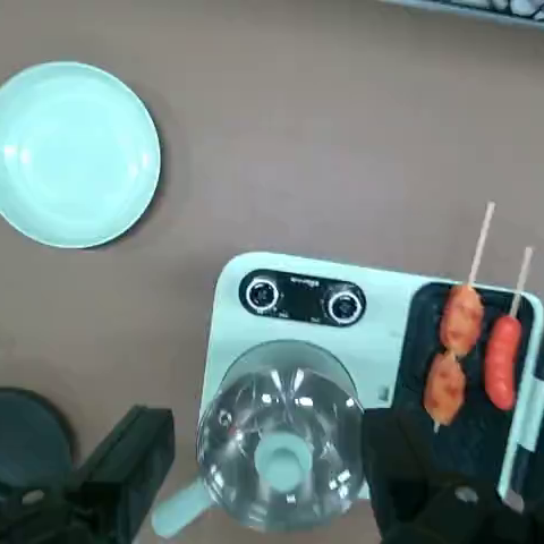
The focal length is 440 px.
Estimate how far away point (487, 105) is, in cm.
49.3
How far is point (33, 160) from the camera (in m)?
0.485
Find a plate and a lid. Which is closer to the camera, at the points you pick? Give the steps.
Plate: at (69, 152), depth ≈ 48.5 cm
Lid: at (278, 442), depth ≈ 36.1 cm
Compare the depths: 36.1 < 48.5
Closer: lid
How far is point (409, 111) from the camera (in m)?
0.493
